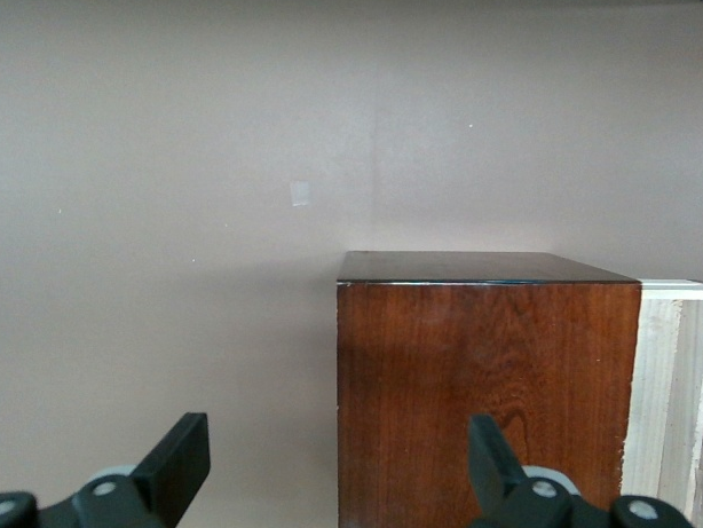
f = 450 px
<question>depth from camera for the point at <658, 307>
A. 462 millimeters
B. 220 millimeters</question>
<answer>A.</answer>
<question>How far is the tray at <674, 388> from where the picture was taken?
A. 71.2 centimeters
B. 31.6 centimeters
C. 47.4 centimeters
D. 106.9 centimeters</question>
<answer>C.</answer>
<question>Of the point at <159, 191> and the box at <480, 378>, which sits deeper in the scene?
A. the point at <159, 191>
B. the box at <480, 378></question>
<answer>A.</answer>
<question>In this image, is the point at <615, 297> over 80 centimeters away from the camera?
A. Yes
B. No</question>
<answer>B.</answer>
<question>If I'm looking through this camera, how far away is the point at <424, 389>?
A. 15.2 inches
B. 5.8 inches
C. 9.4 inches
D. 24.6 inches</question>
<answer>A.</answer>
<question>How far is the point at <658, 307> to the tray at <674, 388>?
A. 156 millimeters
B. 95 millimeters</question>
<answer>B.</answer>
